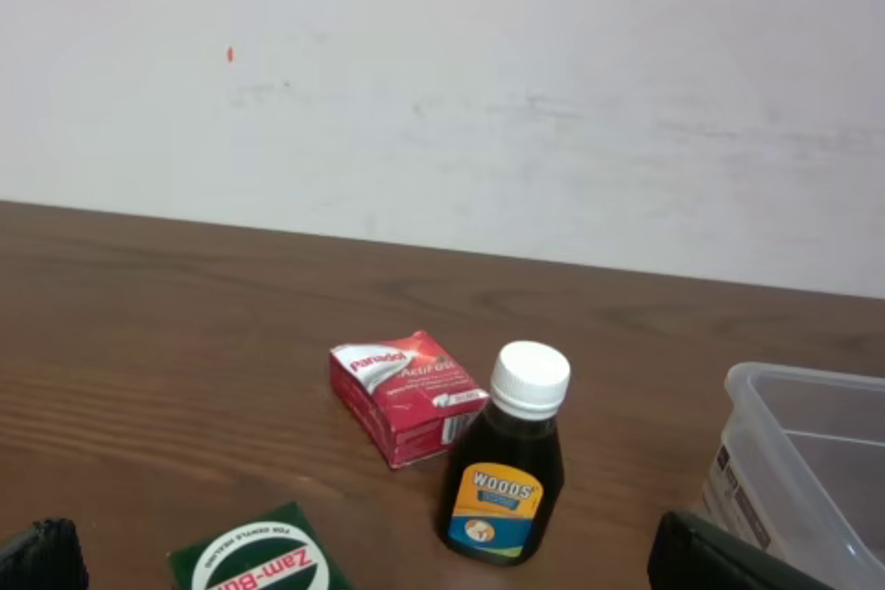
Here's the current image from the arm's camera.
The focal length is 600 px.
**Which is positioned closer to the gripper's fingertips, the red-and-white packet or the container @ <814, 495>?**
the container

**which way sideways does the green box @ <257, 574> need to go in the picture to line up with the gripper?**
right

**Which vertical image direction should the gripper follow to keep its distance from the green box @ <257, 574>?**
up

